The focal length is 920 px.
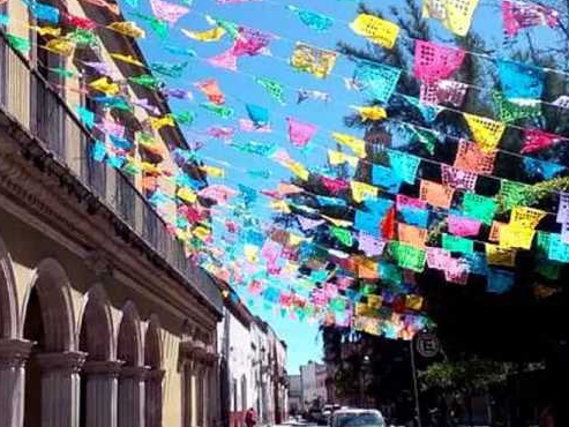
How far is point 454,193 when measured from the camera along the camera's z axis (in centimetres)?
1462

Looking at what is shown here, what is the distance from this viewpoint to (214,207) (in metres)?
16.7

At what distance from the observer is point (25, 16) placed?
1265 centimetres

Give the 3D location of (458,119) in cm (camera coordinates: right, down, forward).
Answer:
(504, -272, 2665)

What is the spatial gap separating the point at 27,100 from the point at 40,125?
23.0 inches

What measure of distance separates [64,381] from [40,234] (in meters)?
2.58

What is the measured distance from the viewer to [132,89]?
19.3 metres

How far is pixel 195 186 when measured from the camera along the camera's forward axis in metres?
17.5

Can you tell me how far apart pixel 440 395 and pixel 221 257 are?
17364 millimetres

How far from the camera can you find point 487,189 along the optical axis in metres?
21.5

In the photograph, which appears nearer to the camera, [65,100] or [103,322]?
[65,100]

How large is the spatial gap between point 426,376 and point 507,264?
14997 mm

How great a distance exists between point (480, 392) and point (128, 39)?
2156 cm

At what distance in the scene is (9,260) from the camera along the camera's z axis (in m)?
11.0

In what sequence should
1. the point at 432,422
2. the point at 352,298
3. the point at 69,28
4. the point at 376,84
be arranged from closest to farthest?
the point at 376,84 < the point at 69,28 < the point at 352,298 < the point at 432,422

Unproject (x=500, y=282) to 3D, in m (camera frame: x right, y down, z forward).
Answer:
(3.57, 1.14, 15.26)

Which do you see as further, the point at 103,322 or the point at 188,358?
the point at 188,358

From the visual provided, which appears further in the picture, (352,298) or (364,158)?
(352,298)

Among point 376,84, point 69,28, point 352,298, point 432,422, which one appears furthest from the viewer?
point 432,422

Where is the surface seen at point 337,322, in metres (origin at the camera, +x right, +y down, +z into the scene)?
(1.50, 3.09, 25.98)

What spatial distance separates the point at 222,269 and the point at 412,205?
8941mm

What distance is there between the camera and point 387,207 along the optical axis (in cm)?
1469

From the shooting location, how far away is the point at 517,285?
15449mm
